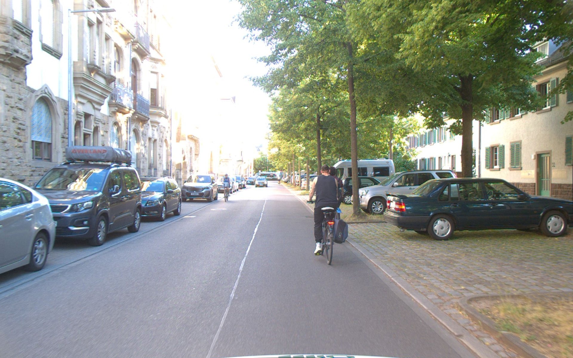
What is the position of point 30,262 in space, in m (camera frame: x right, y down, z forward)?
(-4.04, 1.27, 7.47)

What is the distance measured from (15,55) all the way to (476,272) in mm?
13281

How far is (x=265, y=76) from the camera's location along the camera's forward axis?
18373 mm

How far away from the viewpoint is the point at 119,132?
963 inches

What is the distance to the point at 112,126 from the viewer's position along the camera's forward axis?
22.9m

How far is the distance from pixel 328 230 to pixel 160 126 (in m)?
25.5

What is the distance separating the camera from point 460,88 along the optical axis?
74.5 feet

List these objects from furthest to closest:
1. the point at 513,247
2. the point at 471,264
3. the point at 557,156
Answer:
1. the point at 557,156
2. the point at 513,247
3. the point at 471,264

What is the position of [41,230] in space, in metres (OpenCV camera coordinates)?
(-4.02, 0.83, 7.75)

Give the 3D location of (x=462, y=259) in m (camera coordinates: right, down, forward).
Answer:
(3.19, 1.47, 8.97)

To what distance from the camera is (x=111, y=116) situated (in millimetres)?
22587

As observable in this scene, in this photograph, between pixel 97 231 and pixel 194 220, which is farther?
pixel 194 220

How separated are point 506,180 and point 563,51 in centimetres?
331

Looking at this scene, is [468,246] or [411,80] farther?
[411,80]

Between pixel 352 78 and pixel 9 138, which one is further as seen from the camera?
pixel 352 78

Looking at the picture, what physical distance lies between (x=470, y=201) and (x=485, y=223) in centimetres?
60

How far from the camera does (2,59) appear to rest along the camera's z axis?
13.4 m

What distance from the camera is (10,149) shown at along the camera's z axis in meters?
13.9

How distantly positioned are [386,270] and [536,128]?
2122cm

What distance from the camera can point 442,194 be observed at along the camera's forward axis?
11675 millimetres

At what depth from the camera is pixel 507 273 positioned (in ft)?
24.8

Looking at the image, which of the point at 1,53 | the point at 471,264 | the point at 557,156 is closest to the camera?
the point at 471,264

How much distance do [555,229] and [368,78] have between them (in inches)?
304
